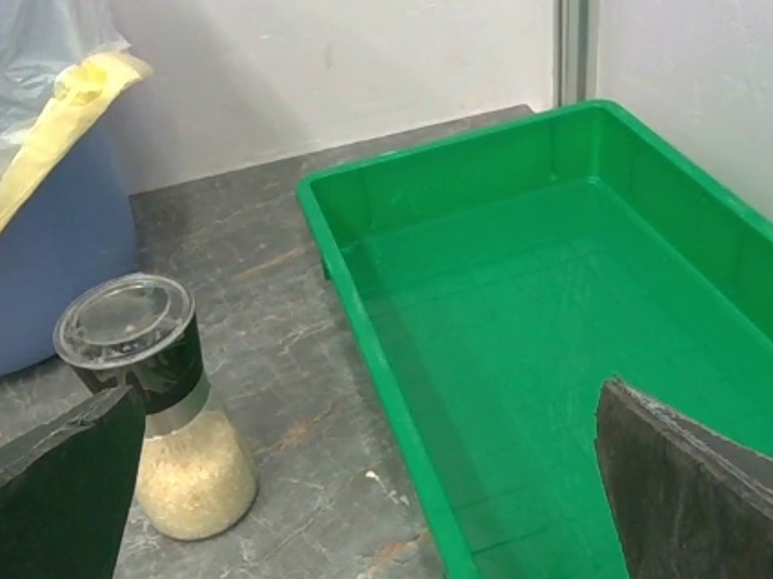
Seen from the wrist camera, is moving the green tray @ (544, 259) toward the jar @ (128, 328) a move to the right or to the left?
Left.
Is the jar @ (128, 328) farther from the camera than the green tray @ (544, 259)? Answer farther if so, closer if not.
Closer.
